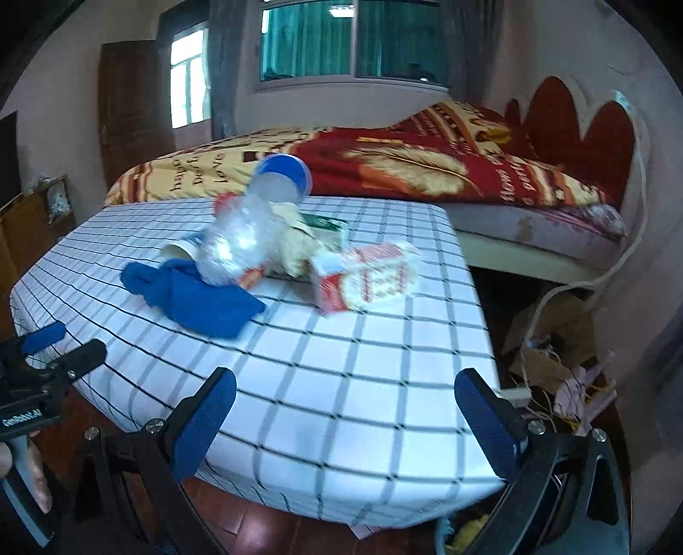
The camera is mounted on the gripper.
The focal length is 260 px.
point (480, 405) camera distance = 8.2 cm
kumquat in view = No
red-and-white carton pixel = (376, 280)
